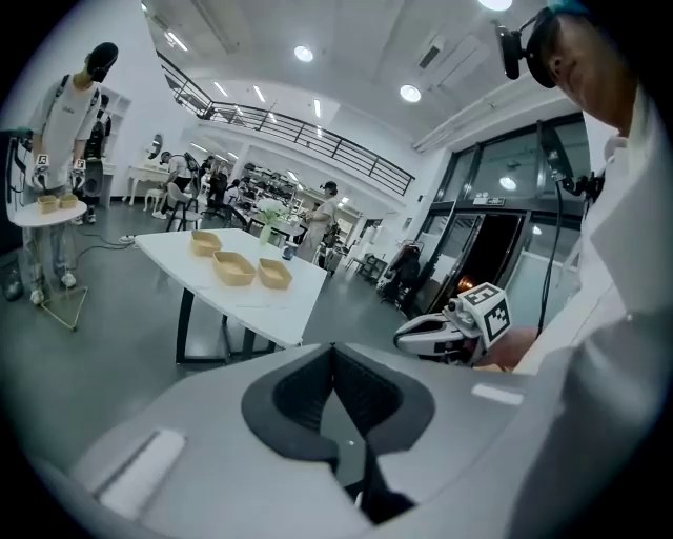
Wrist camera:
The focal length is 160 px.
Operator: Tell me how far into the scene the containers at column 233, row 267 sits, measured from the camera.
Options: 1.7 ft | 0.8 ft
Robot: 1.7 ft
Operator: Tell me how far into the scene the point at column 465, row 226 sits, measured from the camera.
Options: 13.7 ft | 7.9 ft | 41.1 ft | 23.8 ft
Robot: 7.9 ft
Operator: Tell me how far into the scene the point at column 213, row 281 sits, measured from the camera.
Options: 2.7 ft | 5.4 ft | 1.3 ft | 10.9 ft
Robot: 1.3 ft
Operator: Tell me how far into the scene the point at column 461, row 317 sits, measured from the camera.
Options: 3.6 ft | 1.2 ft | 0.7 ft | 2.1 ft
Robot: 0.7 ft
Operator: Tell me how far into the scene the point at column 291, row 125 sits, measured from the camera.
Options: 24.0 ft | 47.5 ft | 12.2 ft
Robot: 12.2 ft
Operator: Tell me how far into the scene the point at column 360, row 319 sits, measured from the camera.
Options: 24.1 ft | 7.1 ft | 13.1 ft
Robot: 7.1 ft
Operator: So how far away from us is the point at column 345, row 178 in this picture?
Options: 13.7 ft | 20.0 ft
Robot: 13.7 ft
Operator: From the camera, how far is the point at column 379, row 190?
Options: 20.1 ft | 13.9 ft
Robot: 13.9 ft
